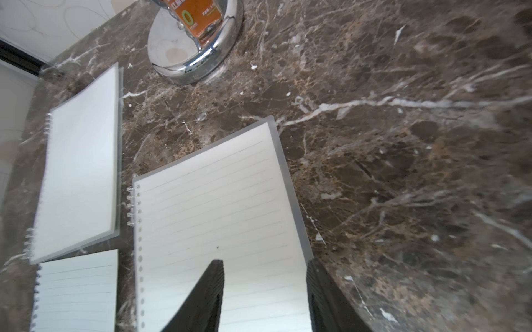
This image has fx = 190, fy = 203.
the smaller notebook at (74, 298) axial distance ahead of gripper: 75 mm
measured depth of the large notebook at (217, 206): 185 mm
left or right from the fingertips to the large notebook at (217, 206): left
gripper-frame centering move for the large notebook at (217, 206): left: 46 mm / down: 29 mm
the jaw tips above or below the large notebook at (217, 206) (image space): below
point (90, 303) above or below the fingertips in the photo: below
